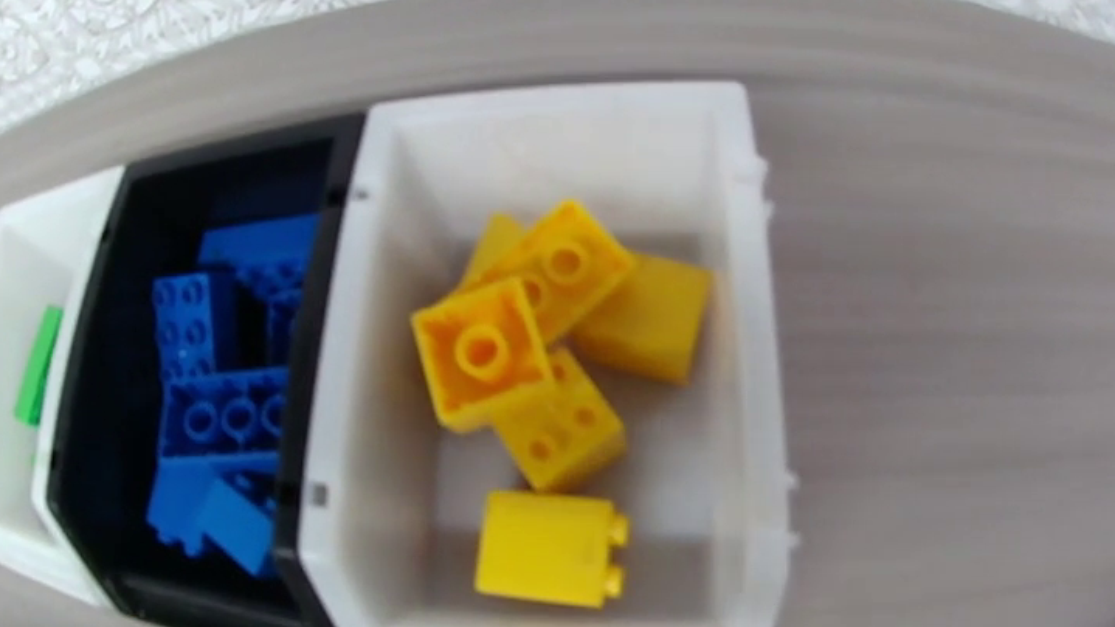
### Which of the yellow lego near (545, 545) or the blue brick near (196, 306) survives longer if the picture is cropped downward from its top?
the yellow lego

### Should a gripper that must stay clear of the blue brick near (196, 306) avoid moving right from the small yellow studded plastic brick near (571, 263), as seen by the camera?
no

### Should the operator aim the camera further right or left to frame the blue brick near (196, 306) in the middle?
left

### Working up from the photo's lower edge, would the blue brick near (196, 306) be met later than the yellow lego near (545, 545)?
yes

